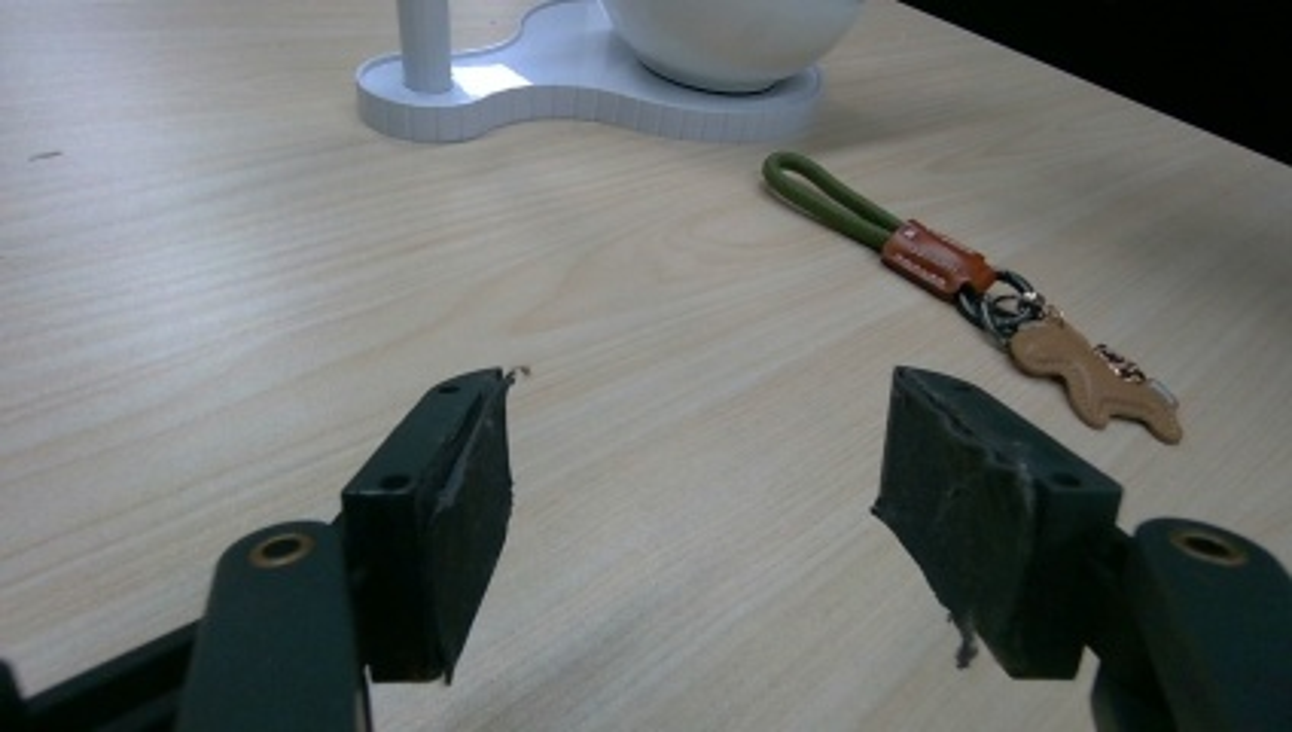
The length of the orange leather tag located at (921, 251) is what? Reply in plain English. The maximum extent of the orange leather tag located at (921, 251) is roughly 4 cm.
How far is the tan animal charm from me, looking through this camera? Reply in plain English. The tan animal charm has a depth from the camera of 22 cm.
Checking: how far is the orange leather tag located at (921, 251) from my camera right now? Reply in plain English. The z-distance from the camera to the orange leather tag located at (921, 251) is 25 cm.
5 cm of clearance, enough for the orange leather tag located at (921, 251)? Yes.
